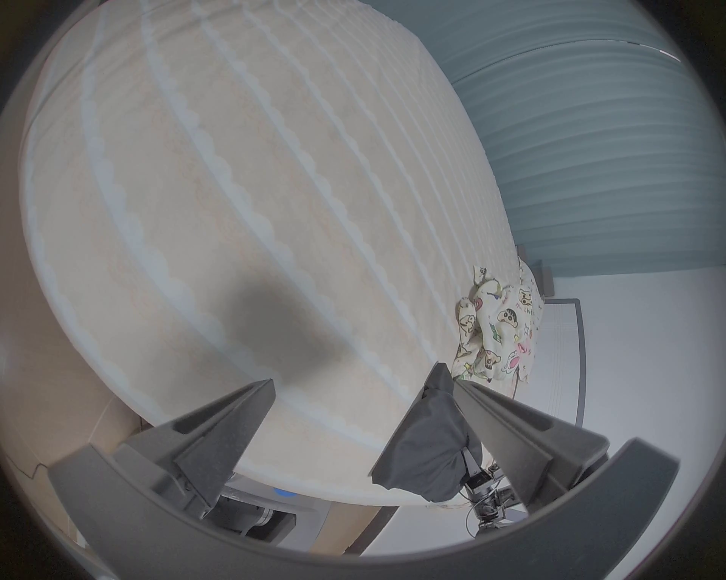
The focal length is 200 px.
Input: Straight-line distance, the point at (333,422) to the point at (391,343)?
A. 19 centimetres B. 11 centimetres
Output: B
Input: From the point at (299,395), how far is the point at (437,310)?
A. 13 centimetres B. 24 centimetres C. 88 centimetres D. 46 centimetres
Output: B
Input: How far away from the viewer does the point at (437,310) sit?
A. 30 centimetres B. 18 centimetres C. 53 centimetres D. 91 centimetres
Output: A
Input: Is the point at (514,327) out past 54 centimetres from the camera?
A. No B. Yes
Output: A
Input: does the camera sit more than 30 centimetres from the point at (299,395)
A. Yes B. No
Output: B
Input: Which lies at the greater depth: the point at (393,335) or the point at (337,376)?
A. the point at (337,376) B. the point at (393,335)
Output: B
Input: Looking at this photo, would you say the point at (391,343) is nearer to the camera than the point at (333,422)?
A. Yes B. No
Output: B
Input: Taking depth into account, what's the distance between the point at (514,327) and the point at (337,376)?
A. 41 centimetres B. 149 centimetres C. 78 centimetres D. 21 centimetres
Output: A
